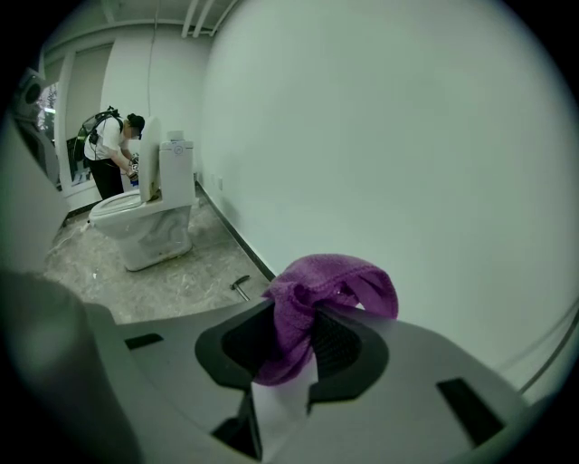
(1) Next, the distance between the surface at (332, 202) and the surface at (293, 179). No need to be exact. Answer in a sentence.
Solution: The surface at (332, 202) and the surface at (293, 179) are 177 mm apart.
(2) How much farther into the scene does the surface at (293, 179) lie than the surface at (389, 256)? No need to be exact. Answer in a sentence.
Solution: Along the optical axis, the surface at (293, 179) is offset behind the surface at (389, 256) by 177 mm.
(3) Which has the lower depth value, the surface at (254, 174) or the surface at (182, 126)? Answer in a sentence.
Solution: Measured from the camera, the closer of the surface at (254, 174) and the surface at (182, 126) is the surface at (254, 174).
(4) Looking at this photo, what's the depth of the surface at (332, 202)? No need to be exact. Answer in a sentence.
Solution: The surface at (332, 202) appears at a camera distance of 393 mm.
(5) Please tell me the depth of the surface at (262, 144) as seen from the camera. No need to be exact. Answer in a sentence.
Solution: From the viewpoint of this photo, the surface at (262, 144) is 556 mm away.
